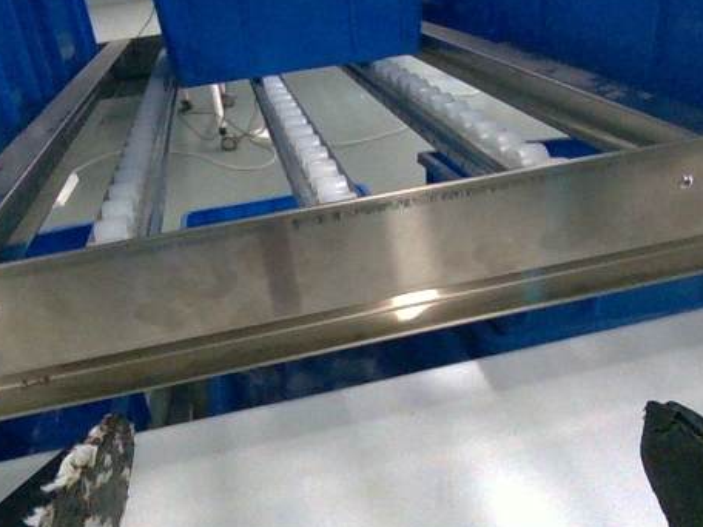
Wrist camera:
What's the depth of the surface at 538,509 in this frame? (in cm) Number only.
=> 37.0
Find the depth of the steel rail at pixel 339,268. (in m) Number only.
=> 0.353
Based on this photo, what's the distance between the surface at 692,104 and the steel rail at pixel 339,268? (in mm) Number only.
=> 308
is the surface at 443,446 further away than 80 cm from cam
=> No
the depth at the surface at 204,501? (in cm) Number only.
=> 38.4
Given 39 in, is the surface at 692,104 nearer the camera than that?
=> Yes
